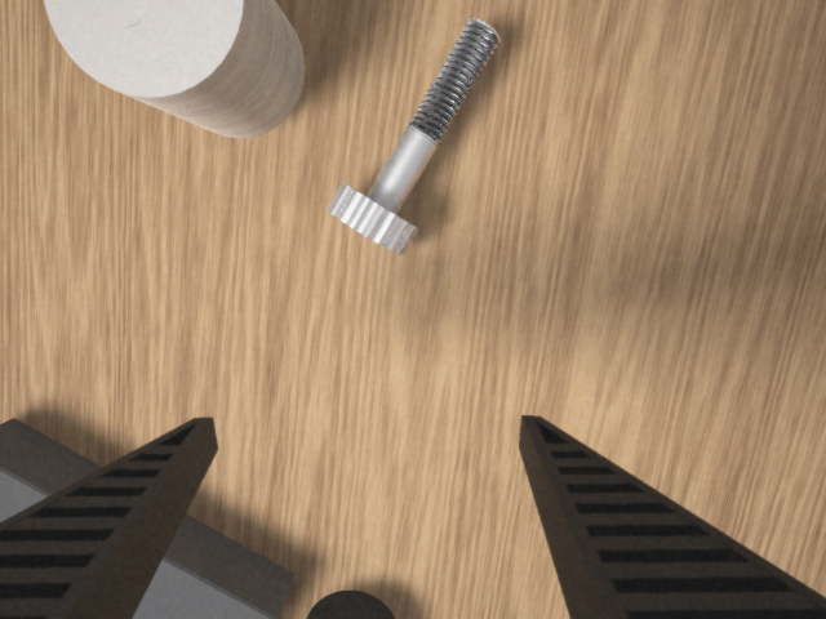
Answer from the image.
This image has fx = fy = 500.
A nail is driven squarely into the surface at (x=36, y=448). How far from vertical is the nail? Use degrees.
about 90°
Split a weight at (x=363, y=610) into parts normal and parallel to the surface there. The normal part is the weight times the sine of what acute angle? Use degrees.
about 0°
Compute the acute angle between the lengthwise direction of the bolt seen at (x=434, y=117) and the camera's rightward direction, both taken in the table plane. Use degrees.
about 59°
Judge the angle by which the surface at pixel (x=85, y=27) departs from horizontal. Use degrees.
about 0°
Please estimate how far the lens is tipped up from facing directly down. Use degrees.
about 10°
